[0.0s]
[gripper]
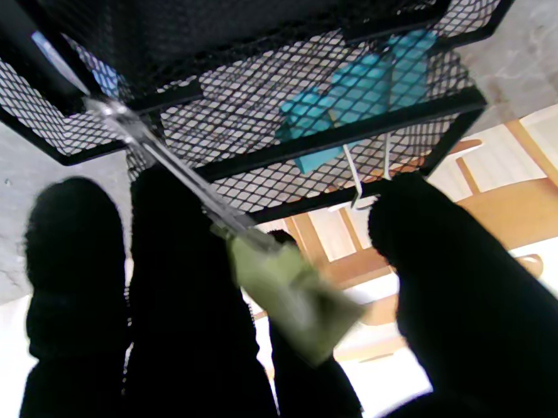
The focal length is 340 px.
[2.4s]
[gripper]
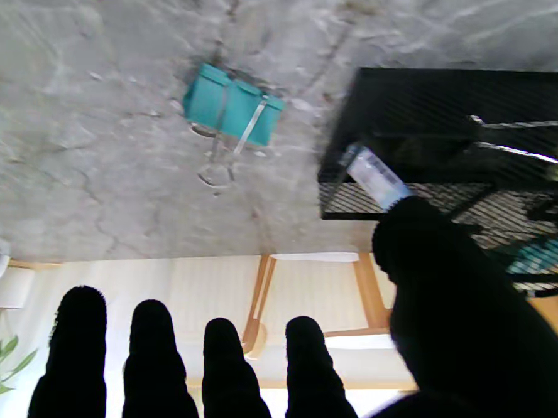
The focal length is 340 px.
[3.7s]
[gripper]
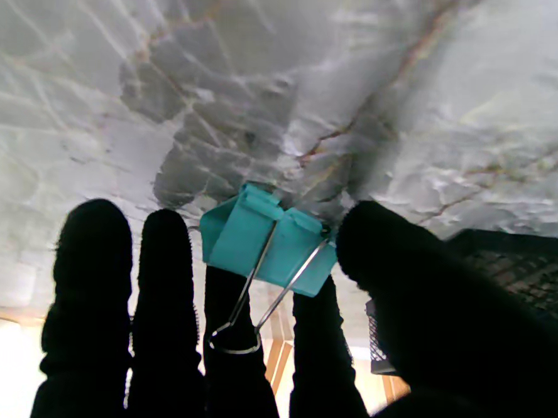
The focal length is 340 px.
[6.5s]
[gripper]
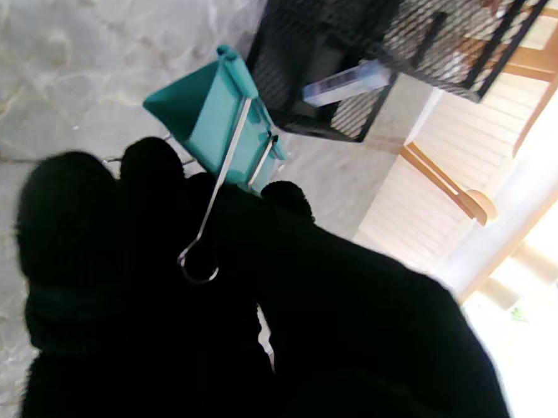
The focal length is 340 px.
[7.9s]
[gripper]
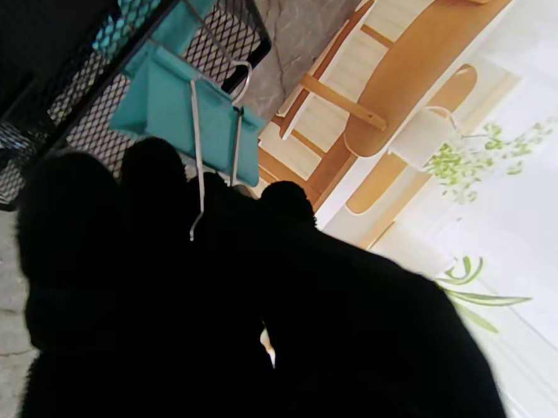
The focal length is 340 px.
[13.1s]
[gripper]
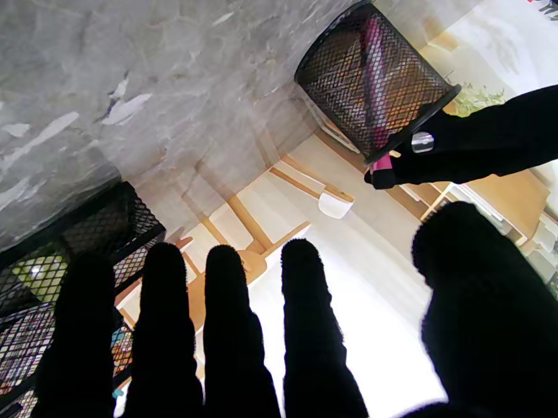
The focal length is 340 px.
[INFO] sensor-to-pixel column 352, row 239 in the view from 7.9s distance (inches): 13
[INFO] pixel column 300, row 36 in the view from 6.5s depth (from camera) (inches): 8
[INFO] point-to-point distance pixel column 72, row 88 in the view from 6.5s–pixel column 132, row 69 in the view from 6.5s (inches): 1
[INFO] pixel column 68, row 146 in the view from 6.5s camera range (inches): 5
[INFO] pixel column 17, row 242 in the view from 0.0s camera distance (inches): 12
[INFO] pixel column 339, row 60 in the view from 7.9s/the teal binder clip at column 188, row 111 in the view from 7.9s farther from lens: pixel column 339, row 60 in the view from 7.9s
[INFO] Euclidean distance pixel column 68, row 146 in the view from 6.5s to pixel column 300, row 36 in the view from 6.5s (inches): 6
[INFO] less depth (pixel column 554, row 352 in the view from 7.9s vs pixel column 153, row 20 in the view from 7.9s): pixel column 153, row 20 in the view from 7.9s
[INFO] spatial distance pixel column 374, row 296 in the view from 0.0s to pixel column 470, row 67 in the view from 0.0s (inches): 8
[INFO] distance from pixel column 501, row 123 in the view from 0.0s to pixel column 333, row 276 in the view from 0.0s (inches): 9
